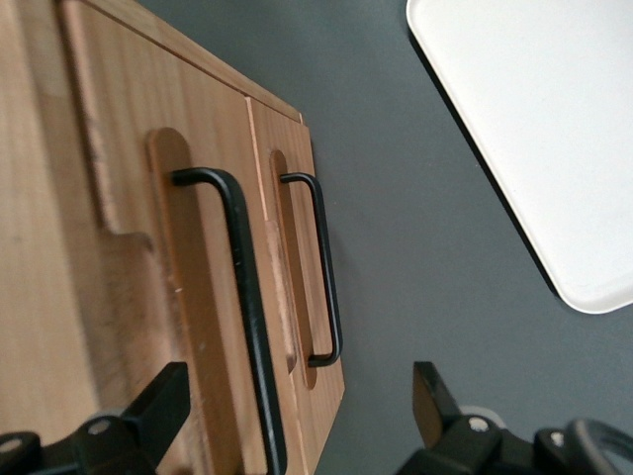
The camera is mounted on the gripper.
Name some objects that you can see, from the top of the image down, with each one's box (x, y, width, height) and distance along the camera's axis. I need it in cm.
1. white tray: [407, 0, 226, 314], 37.3 cm
2. wooden cabinet: [0, 0, 343, 474], 14.7 cm

